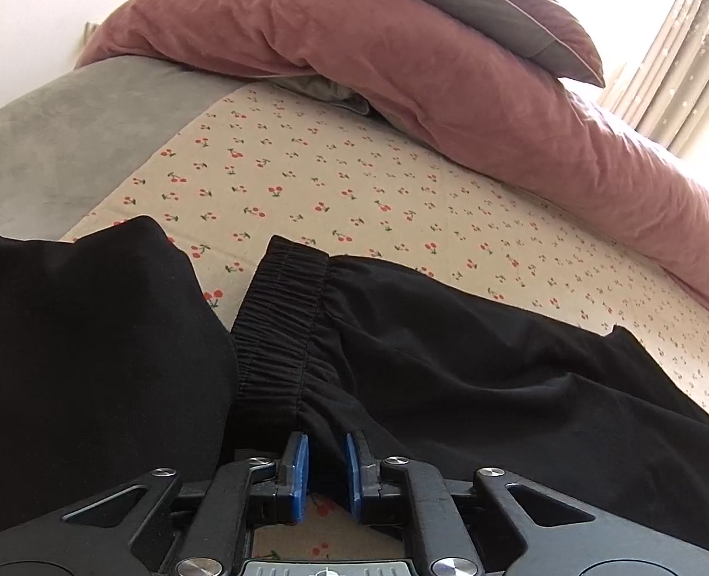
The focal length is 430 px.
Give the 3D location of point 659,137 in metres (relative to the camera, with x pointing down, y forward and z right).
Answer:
(-0.932, 1.975, 1.780)

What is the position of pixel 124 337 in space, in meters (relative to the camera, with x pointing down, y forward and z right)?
(0.015, 0.132, -0.077)

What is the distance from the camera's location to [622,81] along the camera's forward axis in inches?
72.50

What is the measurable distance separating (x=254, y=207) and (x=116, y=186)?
120 mm

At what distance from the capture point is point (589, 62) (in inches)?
20.22

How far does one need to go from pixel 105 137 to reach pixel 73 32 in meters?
1.059

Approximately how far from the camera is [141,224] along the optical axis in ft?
0.499

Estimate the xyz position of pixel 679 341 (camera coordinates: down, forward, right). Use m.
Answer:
(0.062, 0.503, 0.478)

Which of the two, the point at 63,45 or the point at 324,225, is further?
the point at 63,45

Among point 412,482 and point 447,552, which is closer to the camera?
point 447,552

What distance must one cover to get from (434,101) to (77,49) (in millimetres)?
1173

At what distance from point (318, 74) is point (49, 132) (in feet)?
1.184

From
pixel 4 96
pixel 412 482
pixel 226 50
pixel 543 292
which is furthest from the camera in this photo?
pixel 4 96

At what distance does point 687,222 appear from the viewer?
579 millimetres

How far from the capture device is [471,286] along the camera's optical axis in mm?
388

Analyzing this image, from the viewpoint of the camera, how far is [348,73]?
0.505 m

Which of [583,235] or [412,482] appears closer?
[412,482]

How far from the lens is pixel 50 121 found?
0.336 meters

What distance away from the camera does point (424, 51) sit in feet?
1.602

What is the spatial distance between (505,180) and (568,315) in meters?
0.237

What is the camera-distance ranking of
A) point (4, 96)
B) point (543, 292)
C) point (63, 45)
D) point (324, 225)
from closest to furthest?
point (324, 225), point (543, 292), point (4, 96), point (63, 45)

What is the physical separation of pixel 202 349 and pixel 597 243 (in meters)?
0.640

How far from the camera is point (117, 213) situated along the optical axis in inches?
11.48
